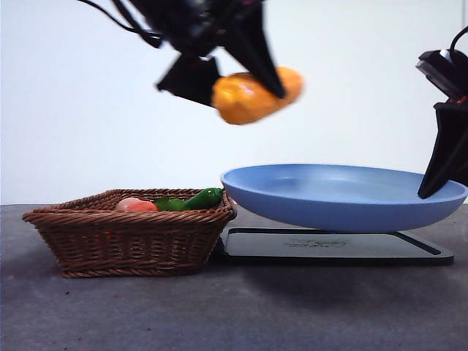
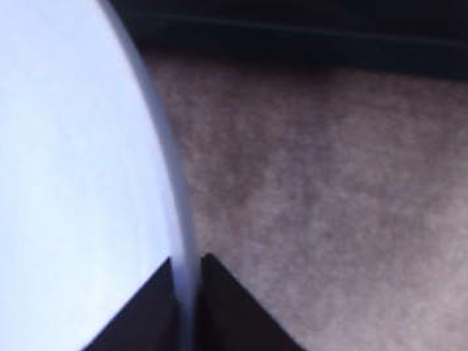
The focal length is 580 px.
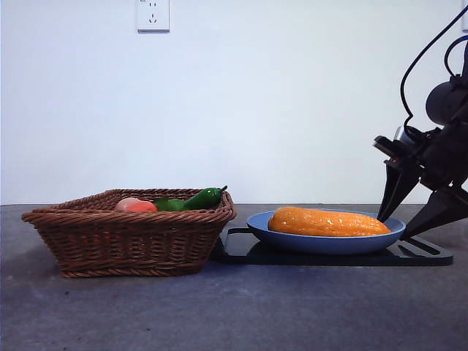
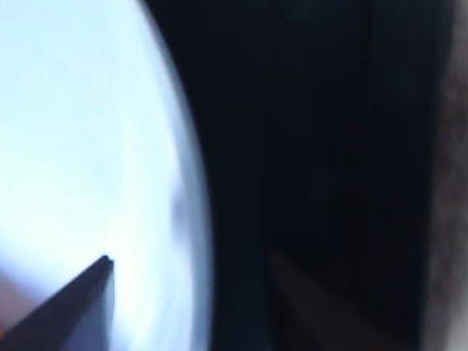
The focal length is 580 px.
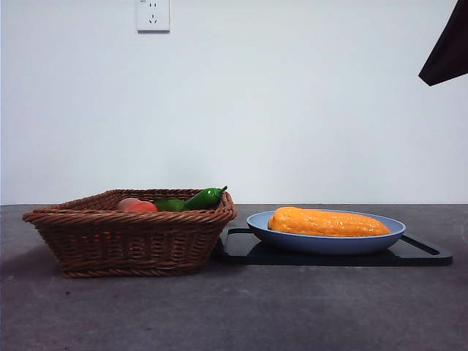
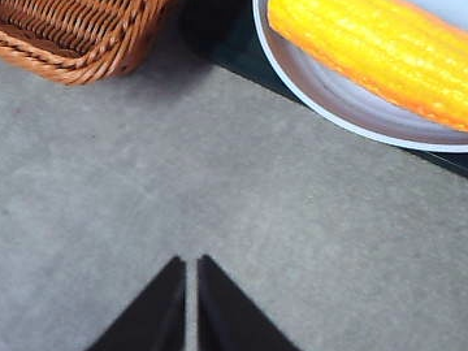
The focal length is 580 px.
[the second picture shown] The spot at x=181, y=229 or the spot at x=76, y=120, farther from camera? The spot at x=76, y=120.
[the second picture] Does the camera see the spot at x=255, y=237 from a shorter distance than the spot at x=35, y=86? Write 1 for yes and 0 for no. 0
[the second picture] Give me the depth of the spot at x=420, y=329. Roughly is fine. 179 mm.
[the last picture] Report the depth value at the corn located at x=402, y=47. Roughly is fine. 259 mm.
